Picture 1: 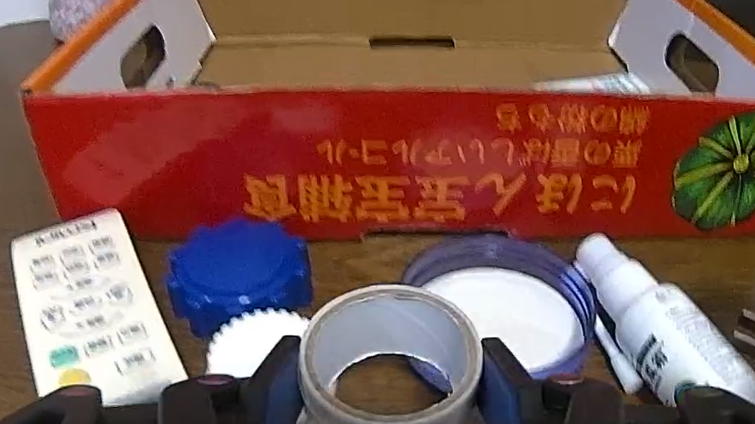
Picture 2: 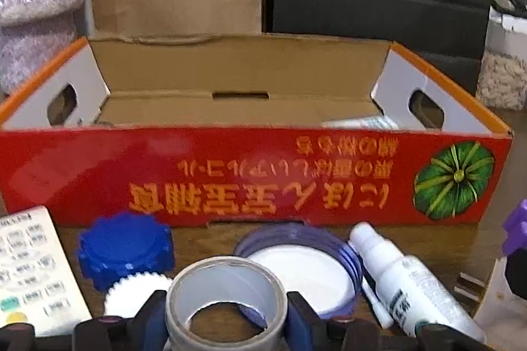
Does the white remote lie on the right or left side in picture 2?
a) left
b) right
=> a)
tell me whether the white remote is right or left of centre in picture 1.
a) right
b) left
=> b)
